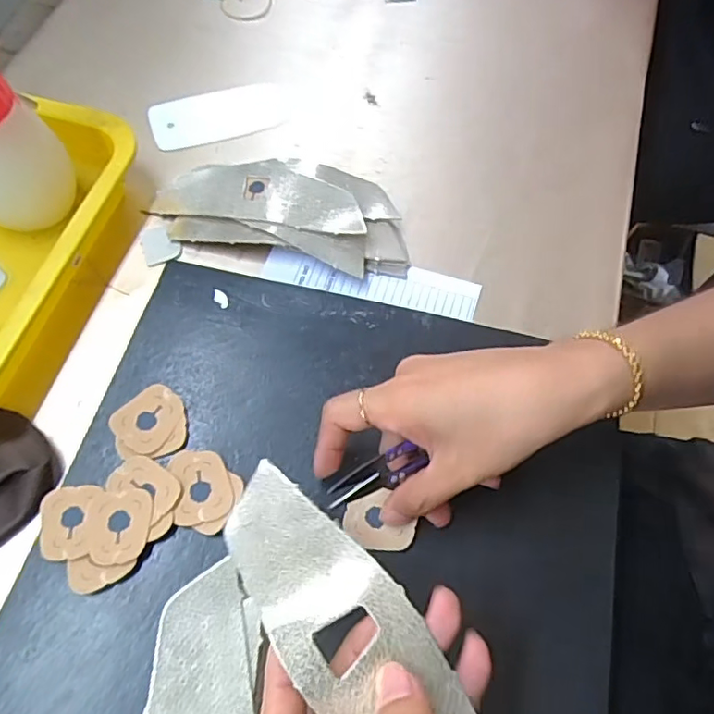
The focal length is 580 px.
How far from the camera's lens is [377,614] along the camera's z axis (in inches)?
8.51

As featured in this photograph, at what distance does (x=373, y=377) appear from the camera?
0.356m

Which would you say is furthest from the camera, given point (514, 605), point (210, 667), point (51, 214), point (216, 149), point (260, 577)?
point (216, 149)

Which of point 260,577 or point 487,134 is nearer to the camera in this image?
point 260,577

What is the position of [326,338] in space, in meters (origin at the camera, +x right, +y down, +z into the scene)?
(-0.020, -0.012, 0.365)

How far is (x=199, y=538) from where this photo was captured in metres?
0.308

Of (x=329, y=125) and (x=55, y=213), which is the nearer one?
(x=55, y=213)

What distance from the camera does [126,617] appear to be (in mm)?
292

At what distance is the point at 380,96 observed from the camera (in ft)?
1.599

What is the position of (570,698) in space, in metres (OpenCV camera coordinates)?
(0.106, 0.170, 0.288)

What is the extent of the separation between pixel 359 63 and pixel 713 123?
39.2 cm

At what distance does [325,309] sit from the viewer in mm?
374

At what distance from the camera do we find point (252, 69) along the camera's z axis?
48.6cm

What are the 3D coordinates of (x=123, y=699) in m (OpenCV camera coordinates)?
(-0.112, 0.164, 0.277)

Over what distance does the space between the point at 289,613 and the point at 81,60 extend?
1.630 feet

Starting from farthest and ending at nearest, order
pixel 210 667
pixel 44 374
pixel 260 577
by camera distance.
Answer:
pixel 44 374
pixel 210 667
pixel 260 577

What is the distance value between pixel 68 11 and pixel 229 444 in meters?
0.459

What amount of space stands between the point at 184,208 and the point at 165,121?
3.89 inches

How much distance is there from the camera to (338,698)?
0.665 feet

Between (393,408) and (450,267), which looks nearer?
(393,408)

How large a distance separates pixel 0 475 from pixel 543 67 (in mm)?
537

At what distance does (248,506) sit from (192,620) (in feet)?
0.237

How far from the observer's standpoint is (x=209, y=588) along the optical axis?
0.282 meters
